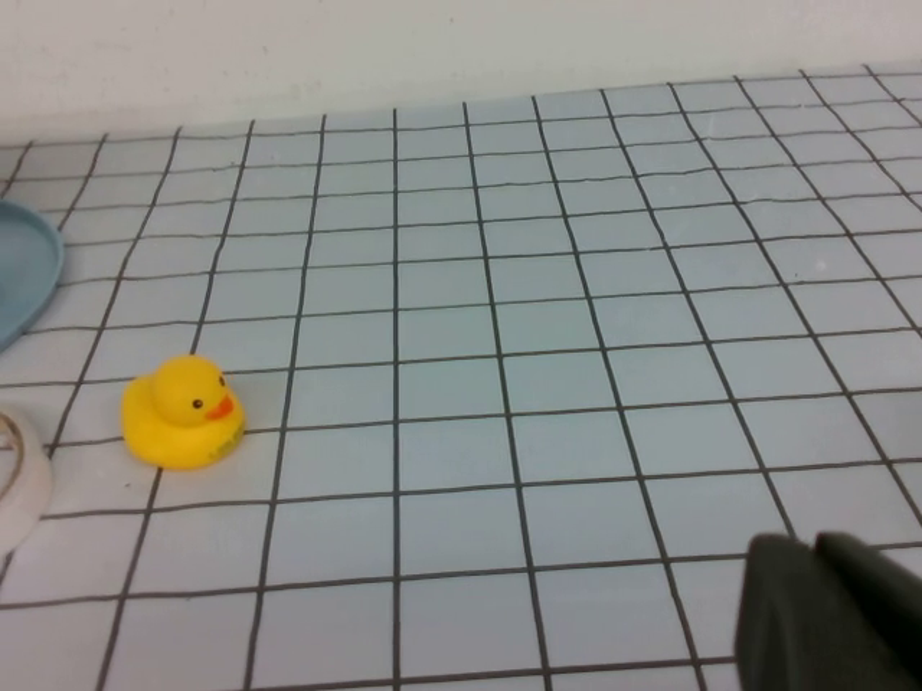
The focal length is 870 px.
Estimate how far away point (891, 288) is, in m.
0.37
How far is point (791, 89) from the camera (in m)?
0.51
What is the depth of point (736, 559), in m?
0.27
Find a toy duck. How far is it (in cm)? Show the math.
Position in the image: (180, 411)
Endpoints: (128, 447), (229, 389)
Apparent size = √((229 − 128)² + (447 − 389)²) = 116 px
Actual size ≈ 4.0 cm
Depth = focal length × actual size / apparent size = 870 × 4.0 / 116 = 30.0 cm
